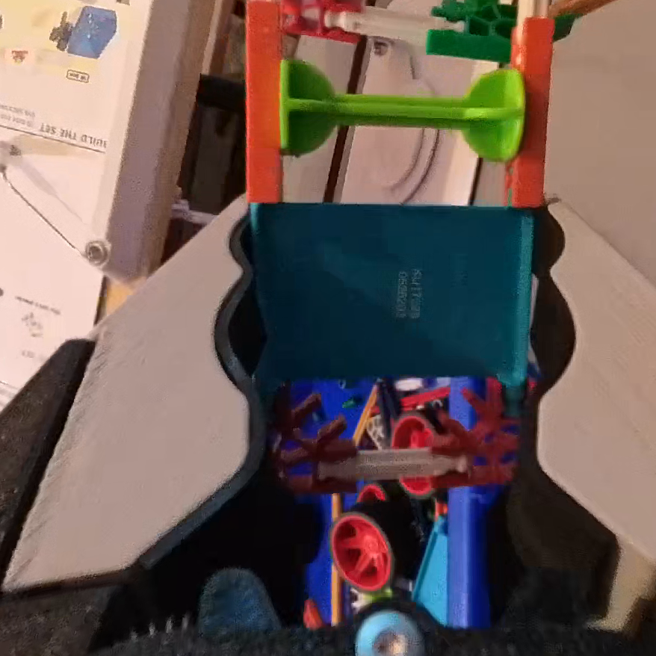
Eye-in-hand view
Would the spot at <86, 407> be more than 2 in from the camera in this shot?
yep
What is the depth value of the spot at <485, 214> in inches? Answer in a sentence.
The estimated depth of the spot at <485, 214> from the camera is 4.8 in.
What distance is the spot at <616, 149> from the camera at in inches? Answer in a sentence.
In this image, the depth of the spot at <616, 149> is roughly 9.2 in.
